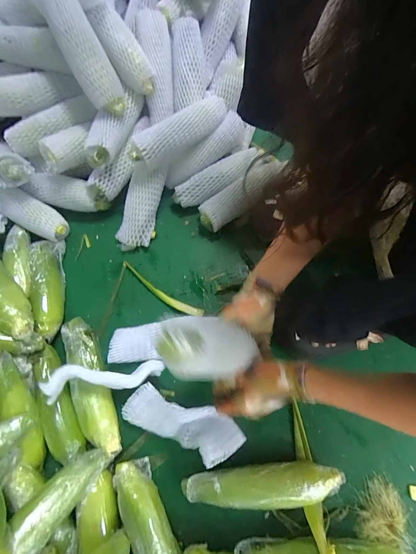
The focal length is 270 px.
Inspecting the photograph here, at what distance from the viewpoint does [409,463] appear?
1.454 feet

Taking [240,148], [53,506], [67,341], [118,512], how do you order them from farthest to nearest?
1. [240,148]
2. [67,341]
3. [118,512]
4. [53,506]

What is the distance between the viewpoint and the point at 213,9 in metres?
0.609

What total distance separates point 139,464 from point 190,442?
3.43 inches

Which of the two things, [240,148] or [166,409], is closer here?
[166,409]

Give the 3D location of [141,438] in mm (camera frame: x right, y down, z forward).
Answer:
(-115, 282, 490)

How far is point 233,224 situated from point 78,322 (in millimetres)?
373

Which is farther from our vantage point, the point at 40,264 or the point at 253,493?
the point at 40,264

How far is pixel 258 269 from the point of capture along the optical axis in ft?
1.368

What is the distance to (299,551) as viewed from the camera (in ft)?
1.294

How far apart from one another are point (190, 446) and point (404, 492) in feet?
1.130

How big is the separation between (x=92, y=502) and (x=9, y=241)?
0.506 metres

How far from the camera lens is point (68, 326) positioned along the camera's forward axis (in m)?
0.525

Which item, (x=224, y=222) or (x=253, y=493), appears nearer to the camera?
(x=253, y=493)

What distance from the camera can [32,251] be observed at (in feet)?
1.879

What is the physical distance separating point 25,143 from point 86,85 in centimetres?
19.1

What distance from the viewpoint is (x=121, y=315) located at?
57.2 centimetres

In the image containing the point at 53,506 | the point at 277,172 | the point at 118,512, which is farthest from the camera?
the point at 277,172

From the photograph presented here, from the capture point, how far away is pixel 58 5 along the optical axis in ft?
1.436

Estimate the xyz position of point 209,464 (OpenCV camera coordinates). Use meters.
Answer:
(0.004, 0.288, 0.429)

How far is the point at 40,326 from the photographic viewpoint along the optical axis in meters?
0.521

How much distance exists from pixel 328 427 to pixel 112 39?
81.5 cm

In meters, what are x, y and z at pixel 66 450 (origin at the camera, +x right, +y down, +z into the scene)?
(-0.228, 0.279, 0.455)
